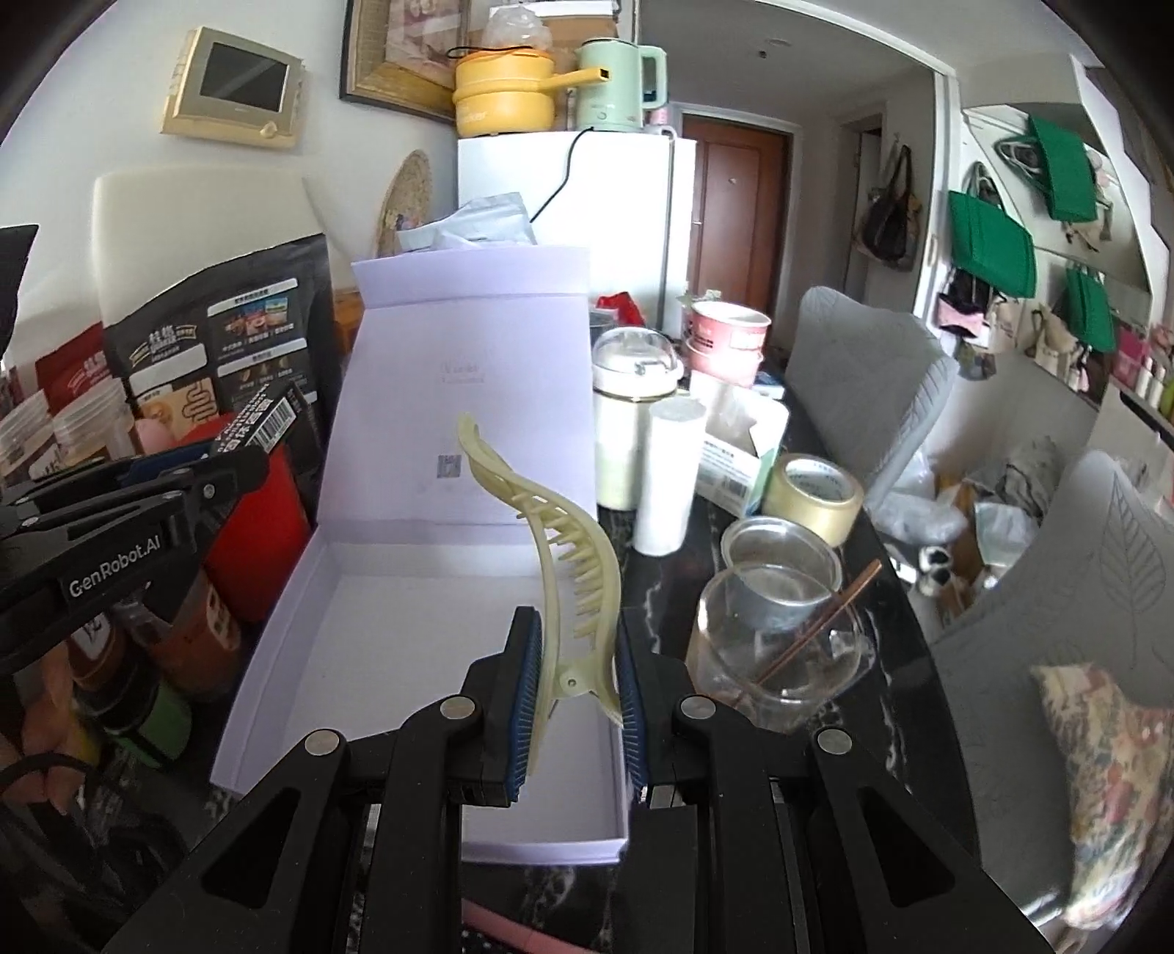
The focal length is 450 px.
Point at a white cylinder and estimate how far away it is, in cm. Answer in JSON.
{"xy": [674, 439], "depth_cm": 32.7}
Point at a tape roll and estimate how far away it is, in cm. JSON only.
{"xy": [813, 501], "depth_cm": 38.1}
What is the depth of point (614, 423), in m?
0.375
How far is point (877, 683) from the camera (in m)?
0.274
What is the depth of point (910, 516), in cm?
139.2
